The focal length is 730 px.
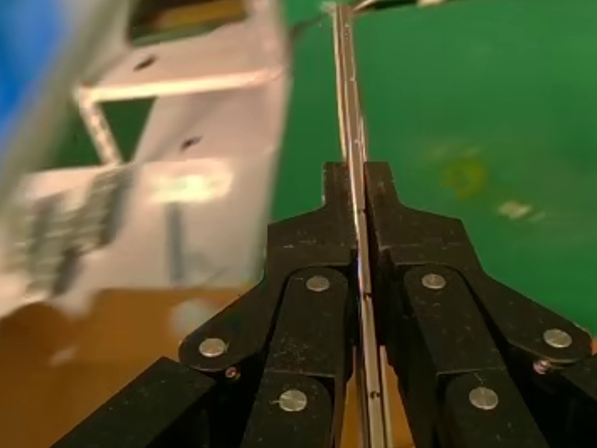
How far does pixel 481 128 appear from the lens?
2.061 ft

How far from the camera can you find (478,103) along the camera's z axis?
65.3 cm

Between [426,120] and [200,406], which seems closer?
[200,406]

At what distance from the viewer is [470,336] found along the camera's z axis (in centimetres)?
10.6

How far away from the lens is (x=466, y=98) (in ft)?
2.166

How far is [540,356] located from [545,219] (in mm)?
468

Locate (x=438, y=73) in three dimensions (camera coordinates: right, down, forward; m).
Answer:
(0.134, -0.145, 0.692)

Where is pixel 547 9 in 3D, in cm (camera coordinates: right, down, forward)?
(25.8, -22.2, 73.9)

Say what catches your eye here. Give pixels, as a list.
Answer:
- plate (347, 112)

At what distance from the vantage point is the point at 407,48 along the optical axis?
0.730m

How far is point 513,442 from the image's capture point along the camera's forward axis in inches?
3.38

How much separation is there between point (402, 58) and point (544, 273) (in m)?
0.295

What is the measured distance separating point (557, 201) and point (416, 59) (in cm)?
23.0

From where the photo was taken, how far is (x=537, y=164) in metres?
0.587

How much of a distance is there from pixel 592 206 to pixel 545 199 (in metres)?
0.034

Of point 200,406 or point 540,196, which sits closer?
point 200,406

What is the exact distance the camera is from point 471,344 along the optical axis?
0.104 m
